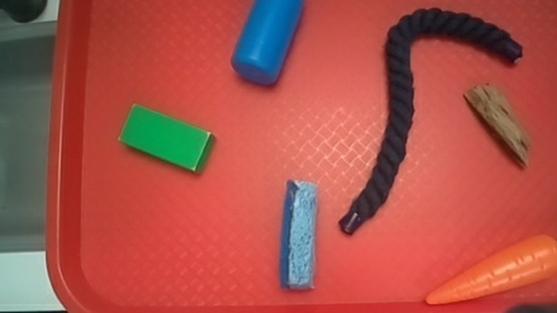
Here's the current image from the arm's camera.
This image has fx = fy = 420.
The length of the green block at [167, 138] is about 6 cm.
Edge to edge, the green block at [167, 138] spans 3 cm.
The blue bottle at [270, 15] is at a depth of 28 cm.
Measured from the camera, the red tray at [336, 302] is 29 cm away.
